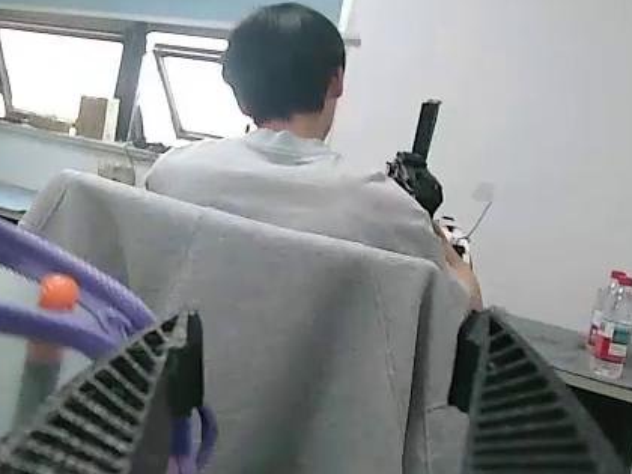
Q1. How far off is the spot at pixel (86, 47) from whoever took this picture? Give it in meters. No need to be exact.
A1. 2.4 meters

Q2. What depth would a depth sensor at the camera report for the spot at pixel (626, 256)? Give it in meters. No need to be exact.
A2. 1.7 meters

Q3. What distance separates the spot at pixel (388, 328) from the camera? Give it in meters. No need to be exact.
A3. 0.6 meters

